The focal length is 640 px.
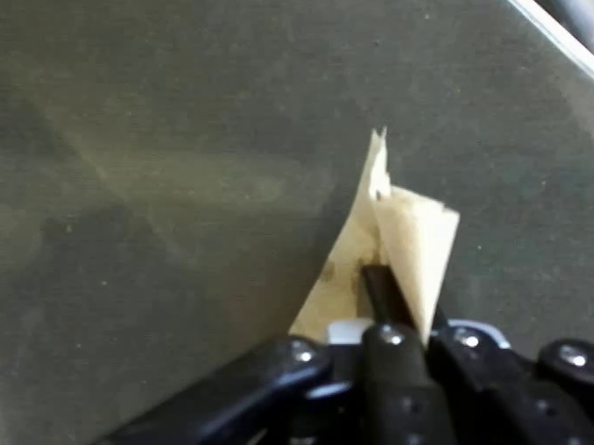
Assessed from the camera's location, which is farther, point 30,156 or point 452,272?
point 30,156

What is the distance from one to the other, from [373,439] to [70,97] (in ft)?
0.567

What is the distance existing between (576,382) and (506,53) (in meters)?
0.106

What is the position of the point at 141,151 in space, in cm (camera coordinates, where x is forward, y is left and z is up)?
(21.4, 5.2, 2.4)

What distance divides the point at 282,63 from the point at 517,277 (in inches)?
3.76

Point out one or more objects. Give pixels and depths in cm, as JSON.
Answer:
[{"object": "paper", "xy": [419, 235], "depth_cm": 14.6}, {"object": "counter", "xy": [199, 86], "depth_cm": 20.9}]

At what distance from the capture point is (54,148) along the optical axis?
222 millimetres

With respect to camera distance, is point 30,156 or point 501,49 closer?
point 501,49

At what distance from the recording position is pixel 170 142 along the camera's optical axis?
0.212 m

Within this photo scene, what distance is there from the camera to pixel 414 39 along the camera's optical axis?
193 millimetres

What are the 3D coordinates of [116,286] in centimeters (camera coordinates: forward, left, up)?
(21.8, 6.2, -2.2)

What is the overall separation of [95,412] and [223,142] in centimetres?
10.5

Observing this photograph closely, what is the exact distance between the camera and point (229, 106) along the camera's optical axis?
0.207 metres

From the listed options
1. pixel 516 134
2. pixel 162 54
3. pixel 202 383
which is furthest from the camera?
pixel 162 54

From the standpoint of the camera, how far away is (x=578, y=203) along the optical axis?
0.184m

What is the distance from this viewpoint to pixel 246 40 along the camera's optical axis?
8.06 inches

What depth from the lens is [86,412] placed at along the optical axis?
223 millimetres

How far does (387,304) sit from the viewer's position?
14.5 centimetres
